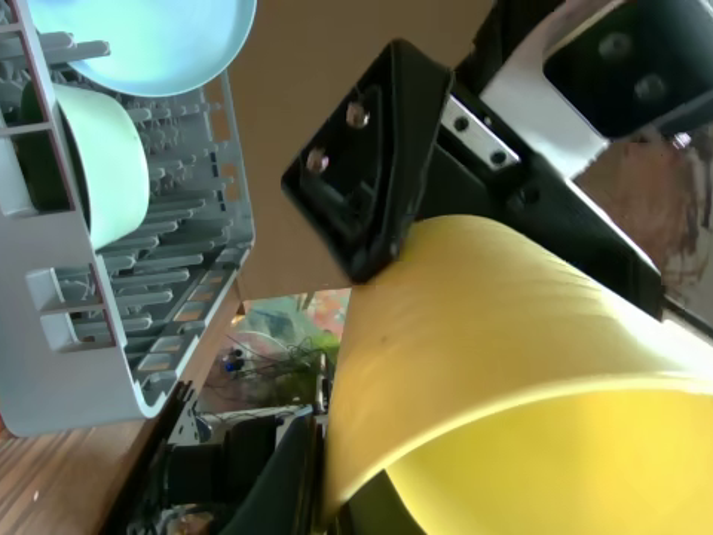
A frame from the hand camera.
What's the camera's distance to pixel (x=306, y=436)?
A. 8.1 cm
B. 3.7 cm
A. 8.1 cm
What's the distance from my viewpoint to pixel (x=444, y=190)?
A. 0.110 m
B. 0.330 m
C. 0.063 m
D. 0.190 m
D. 0.190 m
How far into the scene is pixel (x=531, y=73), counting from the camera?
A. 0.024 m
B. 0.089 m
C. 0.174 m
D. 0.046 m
C. 0.174 m
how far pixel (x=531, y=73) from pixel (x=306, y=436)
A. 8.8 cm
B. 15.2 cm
B. 15.2 cm
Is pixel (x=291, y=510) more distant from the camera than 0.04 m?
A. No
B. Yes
B. Yes
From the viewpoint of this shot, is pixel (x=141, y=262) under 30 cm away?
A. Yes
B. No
B. No
